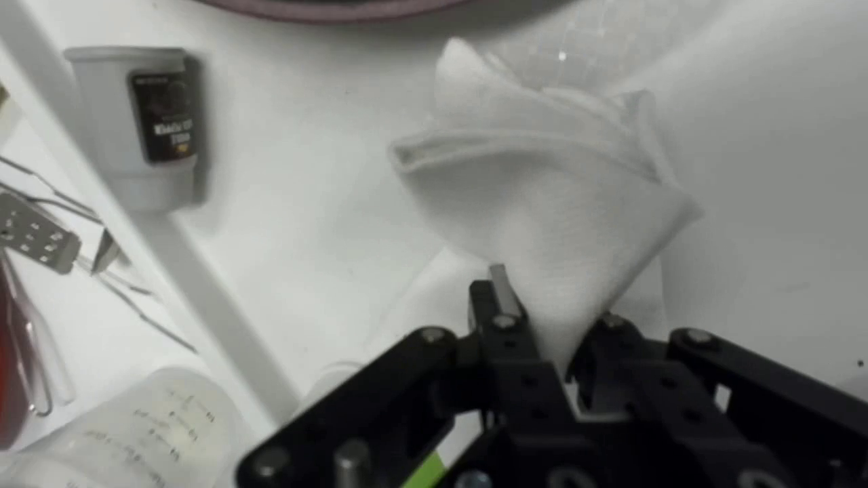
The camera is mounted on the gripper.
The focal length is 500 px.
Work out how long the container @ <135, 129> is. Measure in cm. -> 7.0 cm
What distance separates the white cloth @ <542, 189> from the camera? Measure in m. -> 0.142 m
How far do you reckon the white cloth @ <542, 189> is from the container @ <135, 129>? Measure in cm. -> 17.4 cm
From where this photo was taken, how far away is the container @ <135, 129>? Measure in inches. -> 8.3 in
